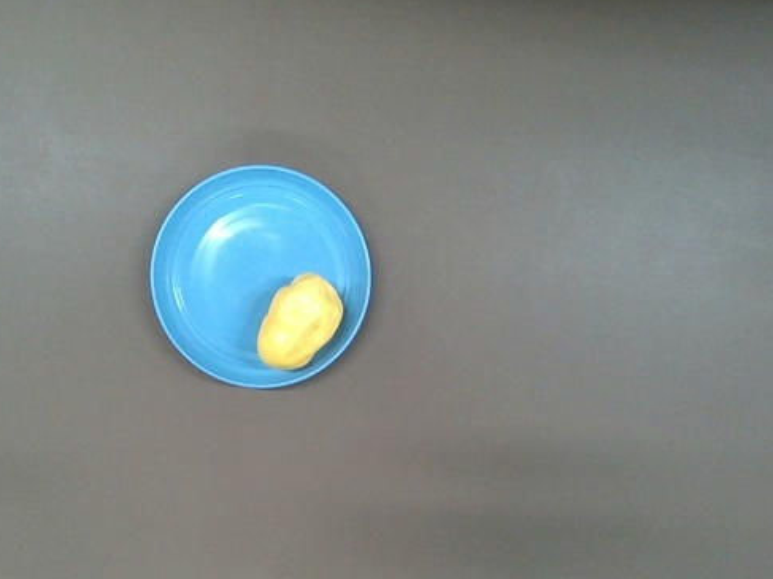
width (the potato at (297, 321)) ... 6.0 cm
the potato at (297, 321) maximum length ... 9.0 cm
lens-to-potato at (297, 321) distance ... 53.2 cm
